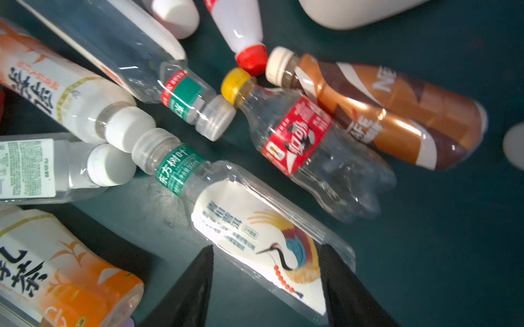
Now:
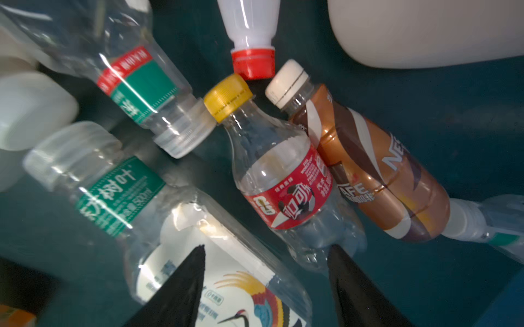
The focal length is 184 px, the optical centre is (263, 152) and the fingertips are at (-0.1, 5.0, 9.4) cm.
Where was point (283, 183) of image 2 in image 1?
[282, 124]
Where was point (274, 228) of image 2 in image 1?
[291, 174]
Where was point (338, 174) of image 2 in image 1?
[341, 118]
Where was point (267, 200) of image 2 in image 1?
[275, 144]
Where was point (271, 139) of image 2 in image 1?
[274, 103]
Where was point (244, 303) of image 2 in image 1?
[276, 237]
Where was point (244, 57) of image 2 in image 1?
[243, 56]
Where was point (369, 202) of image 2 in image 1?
[381, 133]
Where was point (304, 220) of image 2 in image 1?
[309, 153]
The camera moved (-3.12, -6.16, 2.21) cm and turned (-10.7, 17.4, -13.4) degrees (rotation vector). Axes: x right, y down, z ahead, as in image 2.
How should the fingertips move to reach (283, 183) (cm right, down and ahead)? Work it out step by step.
Same point in image 1: (282, 124)
Lens distortion: small
Corrected for the turn = (282, 124) rotated by (10.7, -17.4, 13.4) degrees = (236, 86)
Disparity in y = 86 - 183 = -97 px
Pixels from centre = 86 - 152 = -66 px
Depth = (focal length * move down - pixels from centre * move ahead) / disparity = (184 * (-6.16) - (-66) * 2.21) / (-97) = (-1133.44 - (-145.86)) / (-97) = -987.58 / (-97) = 10.2 cm
Right of the camera = (x - centre x) * depth / focal length = (283 - 263) * 10.2 / 184 = 1.1 cm
Down from the camera = (y - centre y) * depth / focal length = (183 - 152) * 10.2 / 184 = 1.7 cm
Offset = (right, down, depth) - fingertips = (1.1, 1.7, 10.2) - (-0.1, 5.0, 9.4) = (1.2, -3.3, 0.8) cm
Between the fingers? no
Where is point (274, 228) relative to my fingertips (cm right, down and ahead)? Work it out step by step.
Same point in image 1: (291, 174)
Lens distortion: small
Corrected for the turn = (291, 174) rotated by (10.7, -17.4, 13.4) degrees = (233, 139)
Disparity in y = 139 - 228 = -89 px
Pixels from centre = 139 - 152 = -13 px
Depth = (focal length * move down - pixels from centre * move ahead) / disparity = (184 * (-6.16) - (-13) * 2.21) / (-89) = (-1133.44 - (-28.73)) / (-89) = -1104.71 / (-89) = 12.4 cm
Right of the camera ~ 0.8 cm
Down from the camera ~ 4.8 cm
Offset = (right, down, depth) - fingertips = (0.8, 4.8, 12.4) - (-0.1, 5.0, 9.4) = (0.9, -0.2, 3.0) cm
Between the fingers? no
